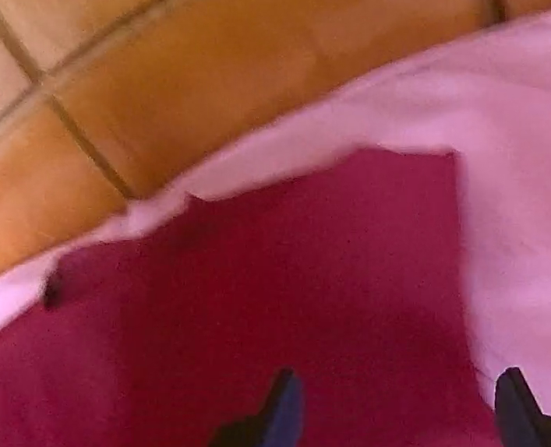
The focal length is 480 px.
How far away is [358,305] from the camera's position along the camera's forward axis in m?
0.197

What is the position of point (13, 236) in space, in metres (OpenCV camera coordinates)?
(-0.324, 0.008, 0.528)

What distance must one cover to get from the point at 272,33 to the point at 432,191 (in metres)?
0.218

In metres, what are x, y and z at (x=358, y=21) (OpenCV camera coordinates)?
(0.058, -0.161, 0.355)

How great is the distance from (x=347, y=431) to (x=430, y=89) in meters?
0.239

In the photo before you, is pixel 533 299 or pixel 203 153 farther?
pixel 203 153

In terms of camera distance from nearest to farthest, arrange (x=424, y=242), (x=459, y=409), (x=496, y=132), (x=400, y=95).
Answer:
(x=459, y=409) → (x=424, y=242) → (x=496, y=132) → (x=400, y=95)

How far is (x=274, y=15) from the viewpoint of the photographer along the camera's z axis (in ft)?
1.172

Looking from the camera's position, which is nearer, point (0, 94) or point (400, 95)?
point (400, 95)

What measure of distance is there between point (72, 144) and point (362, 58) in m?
0.285

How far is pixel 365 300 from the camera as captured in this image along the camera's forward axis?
0.197 meters

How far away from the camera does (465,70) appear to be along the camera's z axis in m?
0.312

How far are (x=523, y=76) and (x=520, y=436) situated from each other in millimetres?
266

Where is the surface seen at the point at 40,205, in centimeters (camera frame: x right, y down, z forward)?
(-26.6, -2.5, 49.7)

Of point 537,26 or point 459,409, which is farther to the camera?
point 537,26

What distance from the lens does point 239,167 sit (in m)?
0.363

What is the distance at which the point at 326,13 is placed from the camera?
35.3 centimetres

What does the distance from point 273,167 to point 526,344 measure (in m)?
0.216

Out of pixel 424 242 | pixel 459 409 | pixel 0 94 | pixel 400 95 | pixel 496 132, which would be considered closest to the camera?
pixel 459 409

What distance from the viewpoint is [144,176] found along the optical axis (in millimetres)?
463

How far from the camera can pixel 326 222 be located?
9.05 inches

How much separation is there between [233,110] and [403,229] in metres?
0.247

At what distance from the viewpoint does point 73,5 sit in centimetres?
35.5
